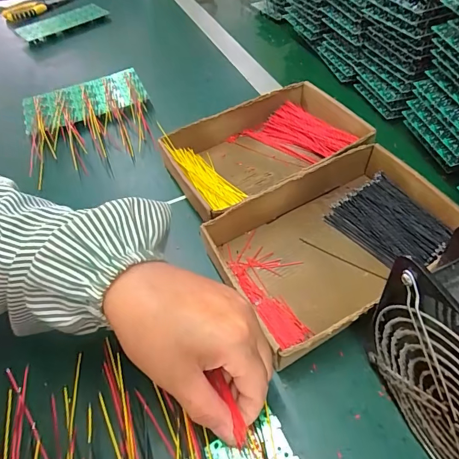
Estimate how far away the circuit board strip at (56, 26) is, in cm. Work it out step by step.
Edge pixels: (21, 38), (103, 8)
True size: about 17.9 cm
Apparent size = sqrt((103 - 21)^2 + (38 - 8)^2) = 87 px
Focal length: about 380 px
Depth = focal length * true size / apparent size = 380 * 17.9 / 87 = 78.2 cm
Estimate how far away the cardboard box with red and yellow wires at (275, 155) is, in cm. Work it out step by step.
Edge pixels: (177, 182), (342, 104)
True size: about 22.8 cm
Apparent size = sqrt((342 - 177)^2 + (182 - 104)^2) = 183 px
Depth = focal length * true size / apparent size = 380 * 22.8 / 183 = 47.3 cm
